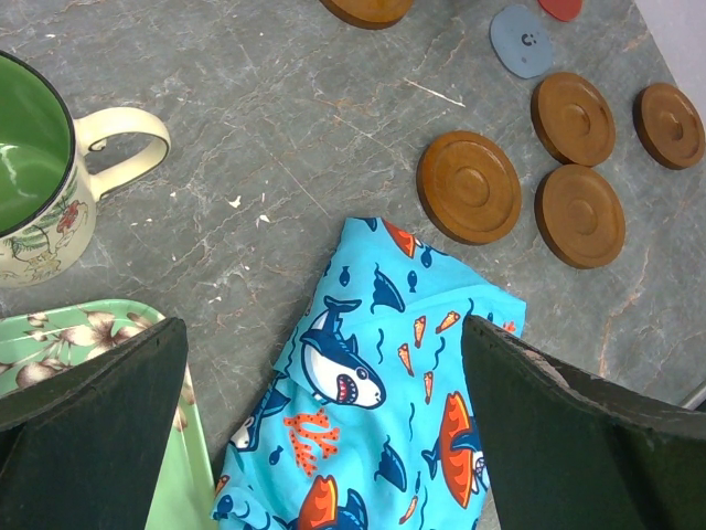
**Question:** Which one is less deep in the scene, the point at (38, 117) or the point at (284, 349)?
**Answer:** The point at (38, 117).

**Question:** Which one is less deep in the scene, the point at (205, 359) or the point at (212, 48)?
**Answer:** The point at (205, 359).

**Question:** Which one is less deep in the scene, the point at (103, 216) or the point at (305, 197)?
**Answer:** The point at (103, 216).

**Question:** I'd like the distance from the camera to the point at (237, 216).
**Answer:** Approximately 36.1 cm.

